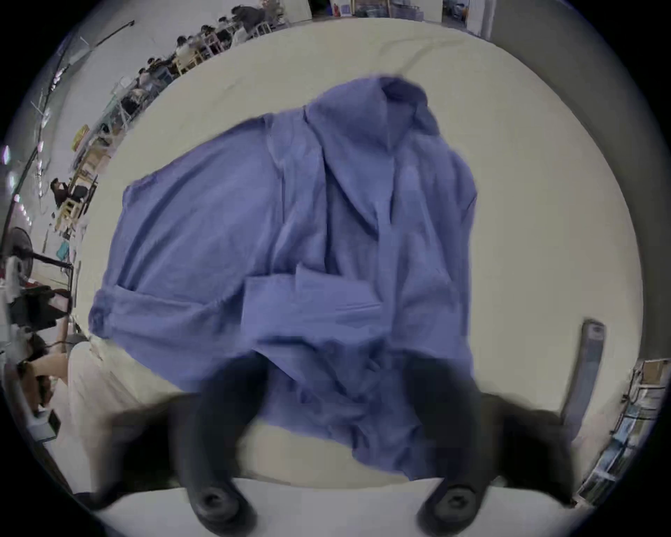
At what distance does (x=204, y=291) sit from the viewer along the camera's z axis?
0.645ft

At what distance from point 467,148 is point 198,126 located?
44.5 cm

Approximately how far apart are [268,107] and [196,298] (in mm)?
284

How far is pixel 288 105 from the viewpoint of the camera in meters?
0.21

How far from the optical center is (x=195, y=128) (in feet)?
0.83

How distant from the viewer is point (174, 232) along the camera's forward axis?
0.674 ft

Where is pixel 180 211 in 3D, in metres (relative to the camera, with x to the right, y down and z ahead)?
(-0.210, -0.078, 0.210)

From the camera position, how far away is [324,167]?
189mm

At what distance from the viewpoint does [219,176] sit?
0.638 ft

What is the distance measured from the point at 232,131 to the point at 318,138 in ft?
0.41

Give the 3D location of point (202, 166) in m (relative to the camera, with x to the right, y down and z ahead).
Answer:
(-0.174, -0.134, 0.200)

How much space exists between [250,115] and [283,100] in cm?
5.5

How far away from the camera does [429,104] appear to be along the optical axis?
0.18 m

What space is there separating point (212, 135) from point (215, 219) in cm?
16.5

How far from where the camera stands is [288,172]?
186 millimetres

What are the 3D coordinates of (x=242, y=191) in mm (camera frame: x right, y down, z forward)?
(-103, -86, 196)

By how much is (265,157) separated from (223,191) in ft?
0.23

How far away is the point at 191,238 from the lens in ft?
0.68
